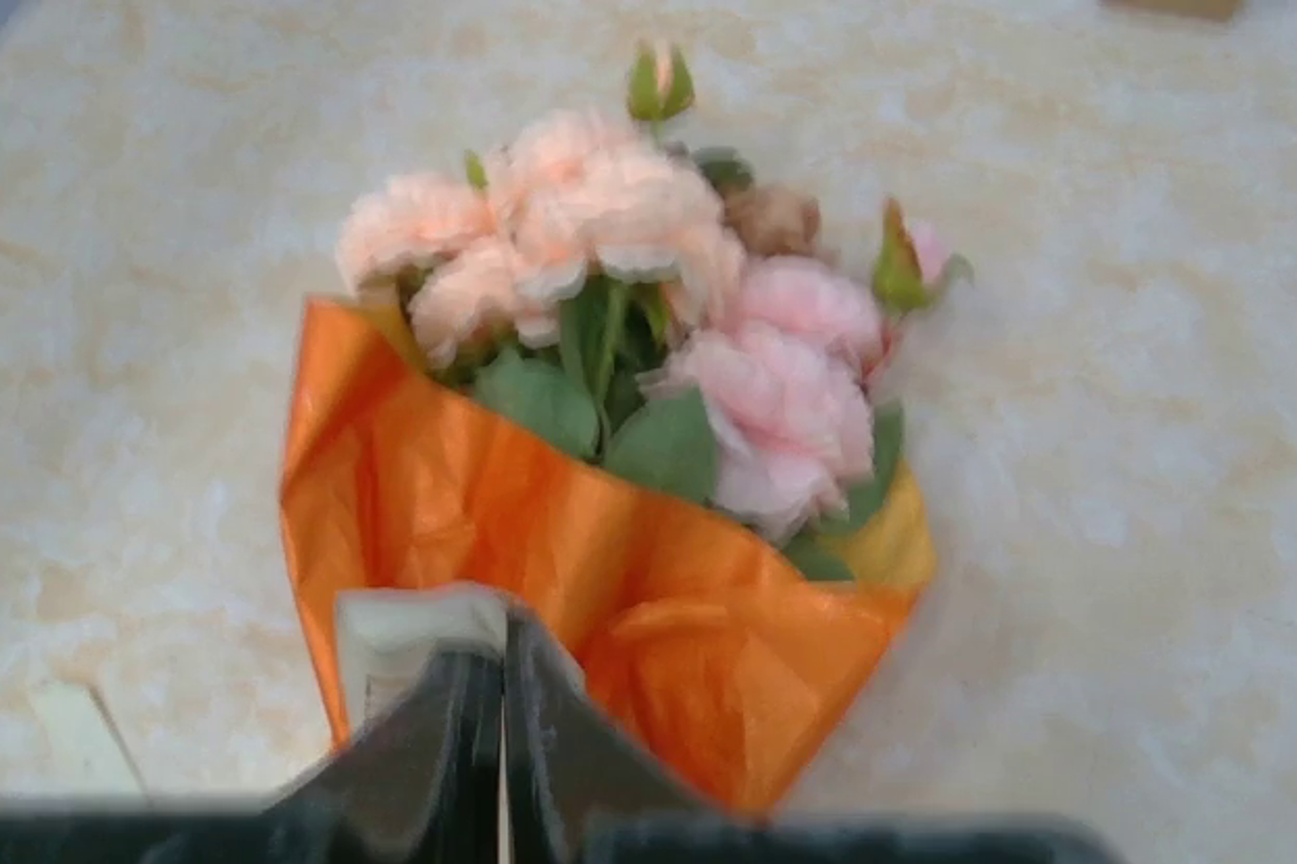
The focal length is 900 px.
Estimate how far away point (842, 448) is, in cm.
27.3
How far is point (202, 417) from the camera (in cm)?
41.1
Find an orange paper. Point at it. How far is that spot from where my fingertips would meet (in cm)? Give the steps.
Where the fingertips would meet: at (501, 630), depth ~ 14.9 cm
Orange paper: at (729, 650), depth ~ 24.8 cm
Forward = object depth - fingertip depth = 24.8 - 14.9 = 9.9 cm
Right of the fingertips ~ 6.0 cm
Down from the fingertips ~ 1.9 cm
Straight-line distance = sqrt(forward**2 + right**2 + down**2) = sqrt(9.9**2 + 6.0**2 + 1.9**2) = 11.7 cm
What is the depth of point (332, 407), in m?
0.265
